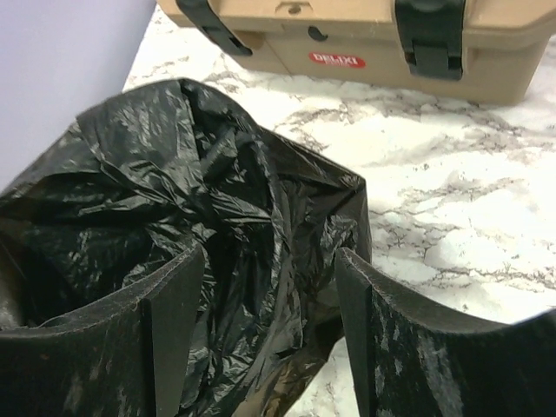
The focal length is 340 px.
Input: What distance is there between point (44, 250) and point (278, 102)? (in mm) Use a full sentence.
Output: A string stretched from point (44, 250) to point (278, 102) would measure 383 mm.
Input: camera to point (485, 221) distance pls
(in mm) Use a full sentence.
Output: From where the picture was taken, point (485, 221) is about 374 mm away.
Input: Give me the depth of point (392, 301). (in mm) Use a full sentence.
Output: The z-distance from the camera to point (392, 301) is 85 mm.
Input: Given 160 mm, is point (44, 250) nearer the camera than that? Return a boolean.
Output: false
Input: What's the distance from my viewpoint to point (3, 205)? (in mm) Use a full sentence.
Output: Point (3, 205) has a depth from the camera of 256 mm.
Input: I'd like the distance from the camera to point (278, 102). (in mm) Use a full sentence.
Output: From where the picture was taken, point (278, 102) is about 537 mm away.
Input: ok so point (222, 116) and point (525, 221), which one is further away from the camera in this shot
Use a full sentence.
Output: As for point (222, 116) and point (525, 221), the farther away is point (525, 221).
